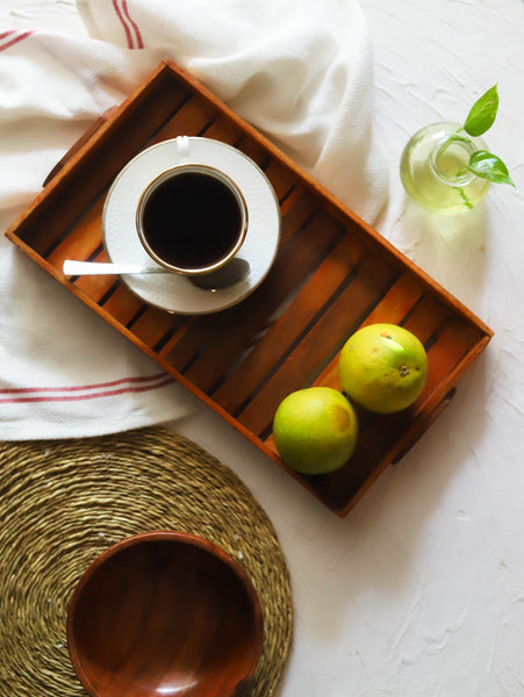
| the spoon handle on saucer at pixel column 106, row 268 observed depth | 89.8cm. |
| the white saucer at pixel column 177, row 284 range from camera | 91.3cm. |
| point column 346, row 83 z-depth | 96.8cm. |
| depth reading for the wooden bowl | 94.8cm. |
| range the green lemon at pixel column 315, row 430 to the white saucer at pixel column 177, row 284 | 16.7cm. |
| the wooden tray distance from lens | 95.4cm. |
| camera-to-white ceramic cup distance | 89.1cm. |
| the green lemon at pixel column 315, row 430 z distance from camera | 88.1cm. |
